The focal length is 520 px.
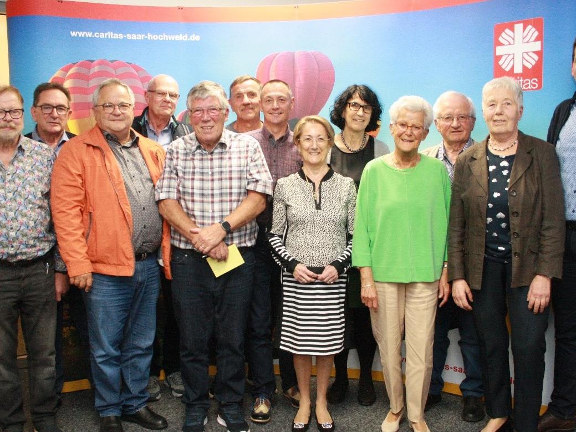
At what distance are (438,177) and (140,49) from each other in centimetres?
204

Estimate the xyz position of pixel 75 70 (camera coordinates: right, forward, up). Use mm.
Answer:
(-1307, 3209, 894)

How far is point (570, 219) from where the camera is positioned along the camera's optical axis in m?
2.56

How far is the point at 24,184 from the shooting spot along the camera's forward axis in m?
2.49

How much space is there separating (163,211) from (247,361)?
115 cm

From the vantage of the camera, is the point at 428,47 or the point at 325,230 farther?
the point at 428,47

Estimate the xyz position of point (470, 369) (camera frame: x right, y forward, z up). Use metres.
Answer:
(1.05, 3.02, -0.88)

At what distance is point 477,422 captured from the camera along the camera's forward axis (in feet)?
9.57

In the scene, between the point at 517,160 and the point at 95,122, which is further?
the point at 95,122

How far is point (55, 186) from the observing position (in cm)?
254

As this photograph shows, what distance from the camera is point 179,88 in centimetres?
339

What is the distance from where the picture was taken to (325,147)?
2.70 meters

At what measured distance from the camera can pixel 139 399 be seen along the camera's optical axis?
291 cm

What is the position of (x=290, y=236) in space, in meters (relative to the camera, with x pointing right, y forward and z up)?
(0.01, 2.71, -0.11)

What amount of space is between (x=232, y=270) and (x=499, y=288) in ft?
4.33

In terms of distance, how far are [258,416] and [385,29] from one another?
95.7 inches

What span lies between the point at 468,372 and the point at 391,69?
1.87 meters

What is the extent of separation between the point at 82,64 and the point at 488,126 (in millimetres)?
2399

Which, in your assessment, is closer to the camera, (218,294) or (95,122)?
(218,294)

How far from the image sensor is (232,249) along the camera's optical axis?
2.64 meters

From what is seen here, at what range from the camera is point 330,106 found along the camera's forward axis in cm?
335
